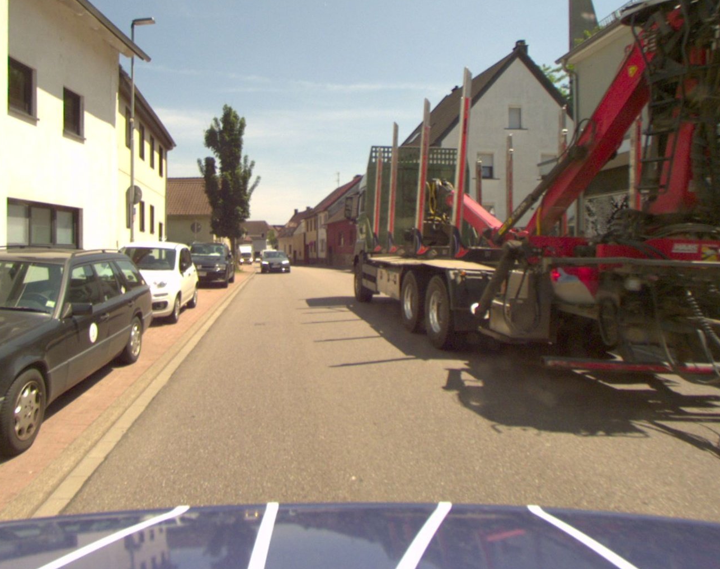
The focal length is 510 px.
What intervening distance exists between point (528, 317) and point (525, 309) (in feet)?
0.58

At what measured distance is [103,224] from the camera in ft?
42.5

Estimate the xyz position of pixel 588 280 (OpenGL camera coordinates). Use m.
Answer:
(1.90, 0.06, -4.84)

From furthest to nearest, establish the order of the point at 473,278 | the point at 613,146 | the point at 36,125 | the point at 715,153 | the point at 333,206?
the point at 333,206 > the point at 36,125 > the point at 473,278 > the point at 613,146 > the point at 715,153

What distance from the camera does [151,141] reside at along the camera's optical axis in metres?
19.6

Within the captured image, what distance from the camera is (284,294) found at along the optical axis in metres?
16.6

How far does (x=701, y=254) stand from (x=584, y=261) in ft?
2.79

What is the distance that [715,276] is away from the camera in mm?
4473

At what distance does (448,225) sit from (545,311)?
5.68 metres

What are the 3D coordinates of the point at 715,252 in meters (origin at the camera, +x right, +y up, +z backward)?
(2.84, 0.29, -4.77)

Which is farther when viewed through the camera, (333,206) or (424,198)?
(333,206)

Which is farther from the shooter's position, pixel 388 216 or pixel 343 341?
pixel 388 216

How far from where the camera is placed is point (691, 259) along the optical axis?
433cm

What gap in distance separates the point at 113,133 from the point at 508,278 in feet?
38.6

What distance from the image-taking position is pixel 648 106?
5636mm

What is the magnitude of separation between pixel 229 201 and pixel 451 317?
2372 centimetres

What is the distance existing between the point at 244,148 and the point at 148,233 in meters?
11.9

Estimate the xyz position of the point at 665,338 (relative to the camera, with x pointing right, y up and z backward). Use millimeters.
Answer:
(2339, -410, -4574)

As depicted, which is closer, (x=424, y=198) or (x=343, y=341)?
(x=343, y=341)

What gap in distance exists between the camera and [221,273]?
16.9 metres

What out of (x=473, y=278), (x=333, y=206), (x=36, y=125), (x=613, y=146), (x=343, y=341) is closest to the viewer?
(x=613, y=146)

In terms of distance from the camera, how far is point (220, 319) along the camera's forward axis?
11.0 meters

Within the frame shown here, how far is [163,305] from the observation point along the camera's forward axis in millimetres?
8769
